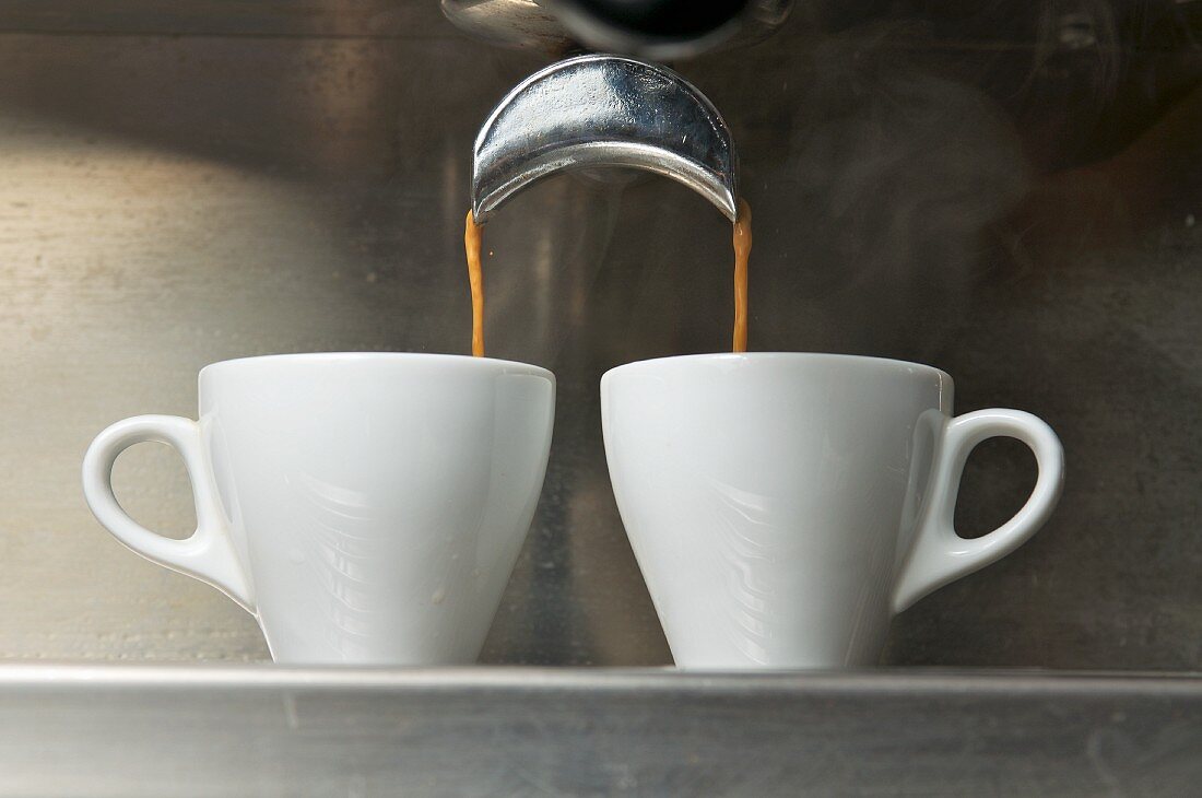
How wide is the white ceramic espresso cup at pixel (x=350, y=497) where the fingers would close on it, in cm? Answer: 5.6 cm.
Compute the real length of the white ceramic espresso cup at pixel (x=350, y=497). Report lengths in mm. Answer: 81 mm.
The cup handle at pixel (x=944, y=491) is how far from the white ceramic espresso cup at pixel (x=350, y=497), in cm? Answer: 10.7 cm.
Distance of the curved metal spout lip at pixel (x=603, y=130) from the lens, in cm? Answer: 32.2 cm.
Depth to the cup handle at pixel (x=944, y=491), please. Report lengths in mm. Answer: 303 mm.
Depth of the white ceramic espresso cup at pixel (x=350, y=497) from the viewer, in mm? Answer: 292 mm.
